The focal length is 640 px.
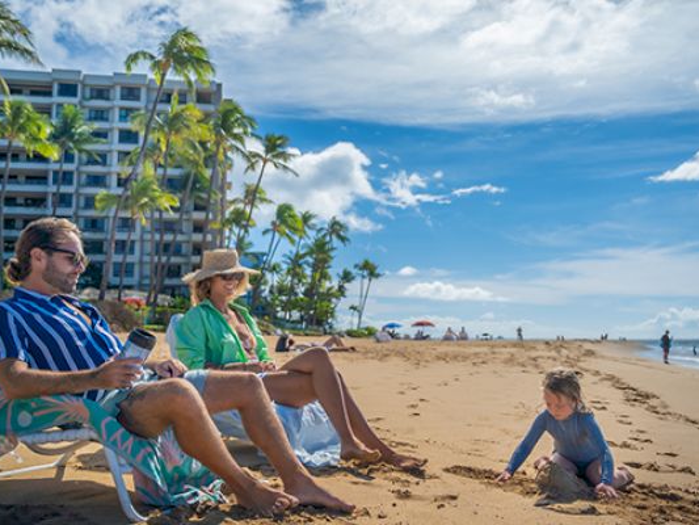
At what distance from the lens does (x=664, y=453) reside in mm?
4927

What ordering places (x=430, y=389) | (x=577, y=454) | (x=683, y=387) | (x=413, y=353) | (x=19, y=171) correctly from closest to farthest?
(x=577, y=454) → (x=430, y=389) → (x=683, y=387) → (x=413, y=353) → (x=19, y=171)

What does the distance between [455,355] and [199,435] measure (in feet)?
56.9

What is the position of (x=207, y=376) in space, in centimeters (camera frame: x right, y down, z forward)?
(-67, 54, 302)

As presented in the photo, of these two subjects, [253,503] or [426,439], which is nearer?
[253,503]

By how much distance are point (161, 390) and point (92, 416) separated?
0.32 m

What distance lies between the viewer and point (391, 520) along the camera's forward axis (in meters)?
2.80

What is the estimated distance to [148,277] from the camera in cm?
5176

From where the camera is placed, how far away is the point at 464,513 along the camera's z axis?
298 centimetres

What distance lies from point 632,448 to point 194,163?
34137mm

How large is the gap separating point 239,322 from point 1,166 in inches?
2234

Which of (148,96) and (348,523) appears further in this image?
(148,96)

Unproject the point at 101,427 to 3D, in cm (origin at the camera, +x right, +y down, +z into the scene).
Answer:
(-100, 66, 256)

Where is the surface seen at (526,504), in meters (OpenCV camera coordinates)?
(0.88, 1.21, 3.20)

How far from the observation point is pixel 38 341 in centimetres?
271

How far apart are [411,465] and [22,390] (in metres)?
2.10

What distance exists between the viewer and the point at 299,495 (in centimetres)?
278

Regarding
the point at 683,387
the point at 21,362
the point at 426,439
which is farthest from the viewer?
the point at 683,387

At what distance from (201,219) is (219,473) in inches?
2083

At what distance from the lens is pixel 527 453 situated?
3.71 m

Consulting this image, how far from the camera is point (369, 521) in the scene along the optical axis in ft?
9.00

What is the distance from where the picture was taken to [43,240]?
9.37 ft
